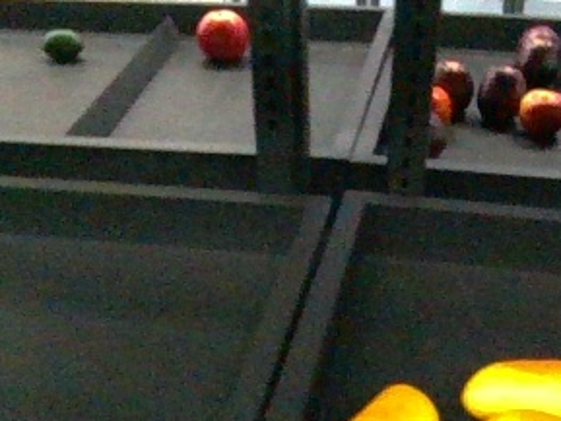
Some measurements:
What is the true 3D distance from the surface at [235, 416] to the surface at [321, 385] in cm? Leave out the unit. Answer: 11
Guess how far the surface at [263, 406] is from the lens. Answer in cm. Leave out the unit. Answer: 57
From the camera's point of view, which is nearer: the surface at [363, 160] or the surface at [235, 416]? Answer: surface at [235, 416]
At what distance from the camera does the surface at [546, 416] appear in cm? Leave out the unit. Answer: 58
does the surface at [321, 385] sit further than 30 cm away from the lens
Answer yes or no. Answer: Yes.
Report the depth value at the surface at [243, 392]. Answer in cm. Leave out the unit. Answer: 57
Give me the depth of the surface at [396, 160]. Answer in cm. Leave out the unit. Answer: 86
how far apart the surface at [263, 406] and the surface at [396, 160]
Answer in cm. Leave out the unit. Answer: 38
